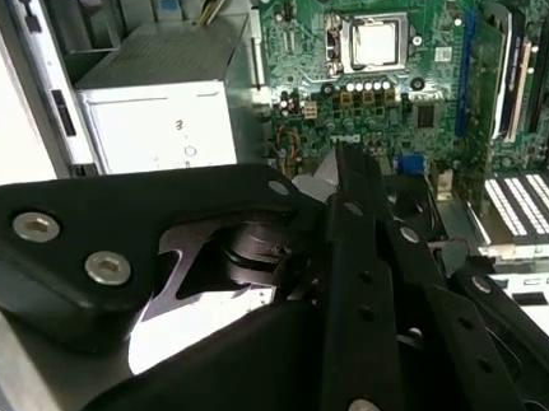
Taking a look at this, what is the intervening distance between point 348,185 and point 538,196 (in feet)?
1.15

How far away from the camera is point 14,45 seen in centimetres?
25.6

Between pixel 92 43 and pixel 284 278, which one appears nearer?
pixel 284 278

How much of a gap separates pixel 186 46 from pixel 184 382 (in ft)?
1.00

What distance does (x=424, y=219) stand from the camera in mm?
361

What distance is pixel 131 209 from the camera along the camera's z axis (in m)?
0.09

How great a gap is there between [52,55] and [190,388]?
240 mm

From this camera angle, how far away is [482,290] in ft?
0.38

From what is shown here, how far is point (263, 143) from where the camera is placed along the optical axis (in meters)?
0.44

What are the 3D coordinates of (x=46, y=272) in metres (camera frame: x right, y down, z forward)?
(-0.031, 0.009, 0.071)

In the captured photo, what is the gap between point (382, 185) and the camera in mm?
143

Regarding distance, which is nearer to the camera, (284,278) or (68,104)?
(284,278)

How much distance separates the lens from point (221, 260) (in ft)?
0.37

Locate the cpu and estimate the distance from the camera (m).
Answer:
(378, 41), 0.389 m

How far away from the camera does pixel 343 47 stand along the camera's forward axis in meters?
0.39

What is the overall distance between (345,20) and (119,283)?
351mm

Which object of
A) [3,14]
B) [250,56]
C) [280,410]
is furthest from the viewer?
[250,56]

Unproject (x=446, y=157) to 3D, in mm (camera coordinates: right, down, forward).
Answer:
(156, -44, 447)
